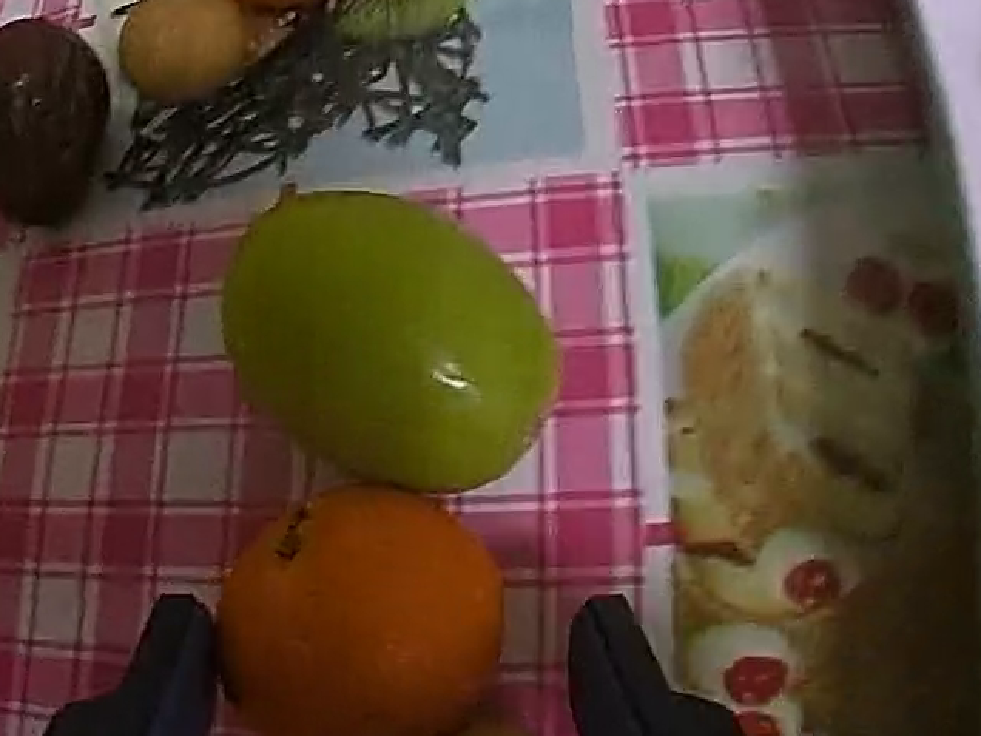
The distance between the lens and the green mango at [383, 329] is 119 millimetres.
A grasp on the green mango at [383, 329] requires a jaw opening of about 48 millimetres.
